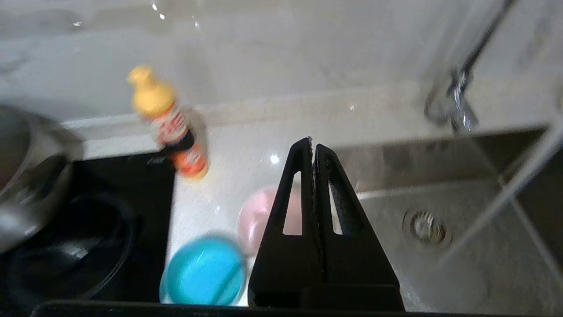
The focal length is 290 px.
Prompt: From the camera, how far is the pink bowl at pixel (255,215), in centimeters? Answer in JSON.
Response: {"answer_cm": 48.3}

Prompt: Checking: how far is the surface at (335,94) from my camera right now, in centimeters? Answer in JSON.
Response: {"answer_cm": 60.9}

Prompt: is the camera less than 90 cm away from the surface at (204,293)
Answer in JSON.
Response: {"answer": true}

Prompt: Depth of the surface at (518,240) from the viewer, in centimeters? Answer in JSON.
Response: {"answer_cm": 66.7}

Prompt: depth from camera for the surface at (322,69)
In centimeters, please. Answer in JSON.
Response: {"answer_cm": 55.7}

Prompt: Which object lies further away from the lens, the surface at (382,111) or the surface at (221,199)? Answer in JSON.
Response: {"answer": "surface at (382,111)"}

